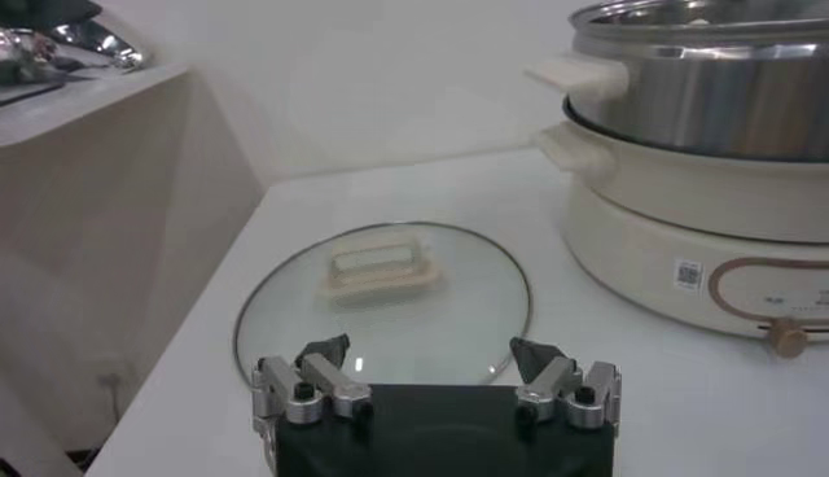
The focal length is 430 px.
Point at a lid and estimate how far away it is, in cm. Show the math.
Location: (416, 287)
Endpoints: (248, 301), (530, 305)
Size in pixels = √((530 - 248)² + (305 - 301)²) = 282 px
Real size ≈ 28.0 cm
Depth = focal length · real size / size in pixels = 430 · 28.0 / 282 = 42.7 cm
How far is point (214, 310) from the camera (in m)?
0.436
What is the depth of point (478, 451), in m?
0.130
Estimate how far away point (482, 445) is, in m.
0.133
